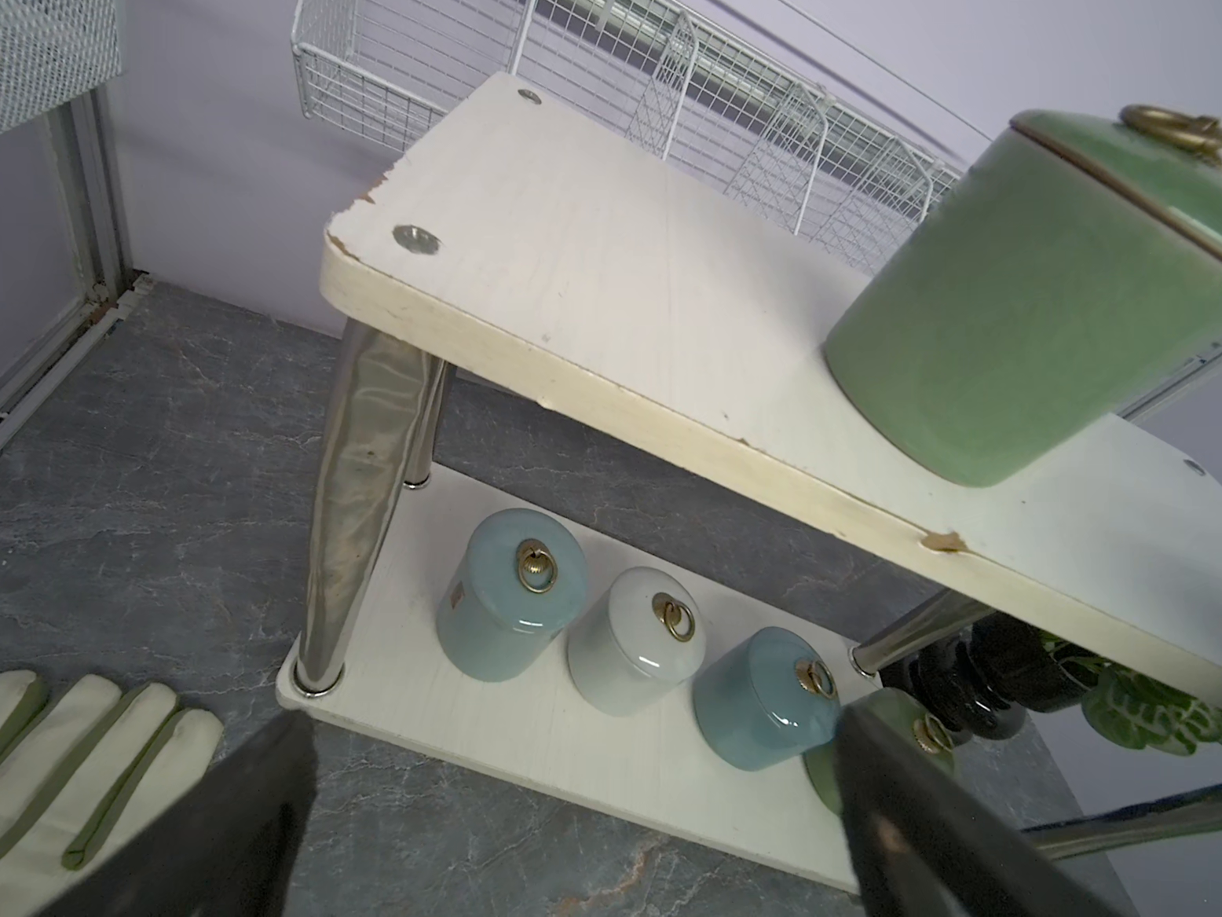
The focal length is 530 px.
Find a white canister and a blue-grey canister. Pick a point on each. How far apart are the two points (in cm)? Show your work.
White canister: pixel (637, 643), depth ≈ 33.3 cm
Blue-grey canister: pixel (517, 594), depth ≈ 31.1 cm
Offset in the image plane ≈ 8.2 cm
Depth offset = 33.3 - 31.1 = 2.2 cm
Distance = √(offset in the image plane² + depth offset²) = √(8.2² + 2.2²) = 8.5 cm
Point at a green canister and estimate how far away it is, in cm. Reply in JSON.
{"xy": [1092, 257], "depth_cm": 13.4}
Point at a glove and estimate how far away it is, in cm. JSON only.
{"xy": [34, 784], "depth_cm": 28.2}
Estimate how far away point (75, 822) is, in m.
0.280
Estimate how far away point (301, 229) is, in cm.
53.2
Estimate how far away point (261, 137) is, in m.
0.475
